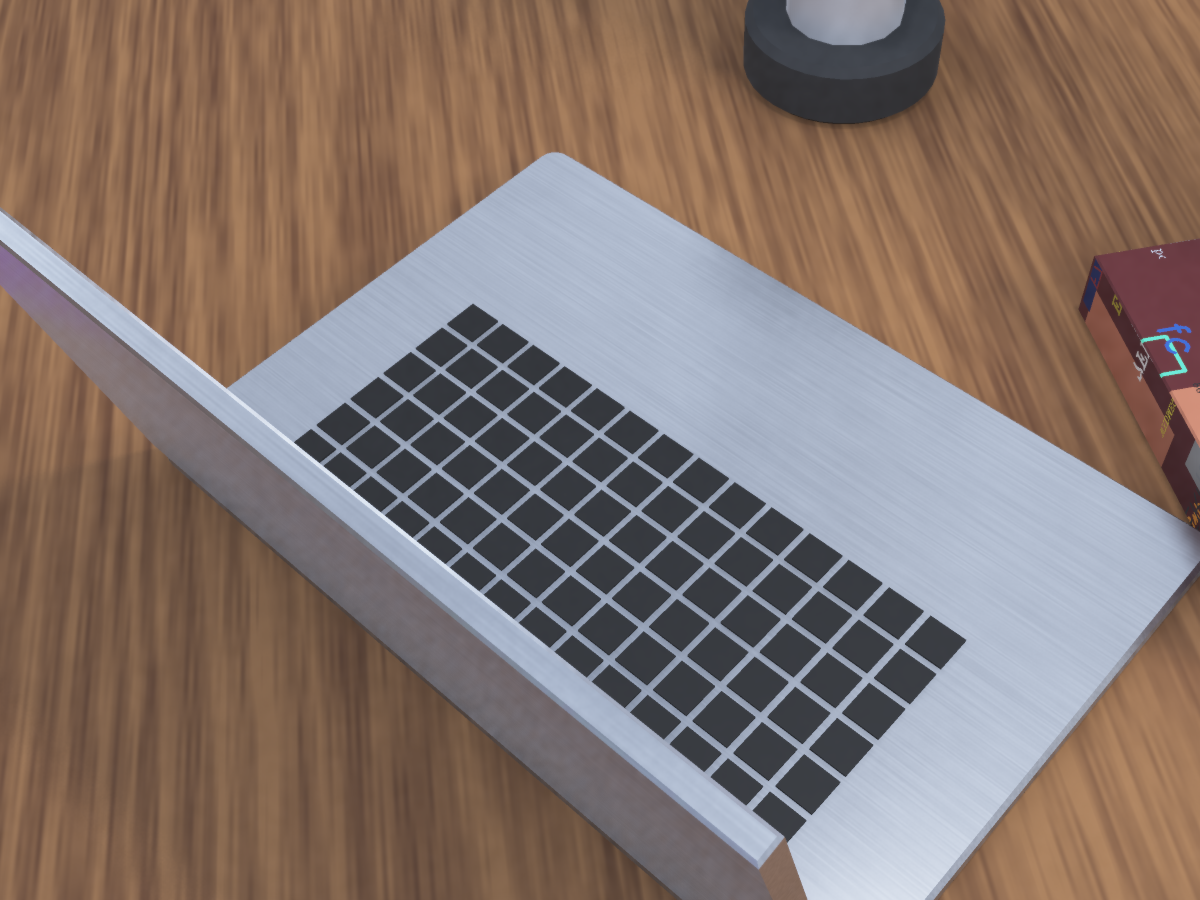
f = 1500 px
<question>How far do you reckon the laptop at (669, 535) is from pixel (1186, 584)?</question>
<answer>19.7 cm</answer>
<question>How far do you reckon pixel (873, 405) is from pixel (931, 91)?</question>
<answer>22.3 cm</answer>
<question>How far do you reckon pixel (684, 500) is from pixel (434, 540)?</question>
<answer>10.1 cm</answer>
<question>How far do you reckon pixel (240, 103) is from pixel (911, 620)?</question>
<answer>45.2 cm</answer>
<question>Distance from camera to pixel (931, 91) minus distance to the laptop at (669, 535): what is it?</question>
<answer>17.6 cm</answer>
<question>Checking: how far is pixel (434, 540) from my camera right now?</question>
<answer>59.3 cm</answer>
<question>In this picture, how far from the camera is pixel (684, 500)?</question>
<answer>59.9 cm</answer>
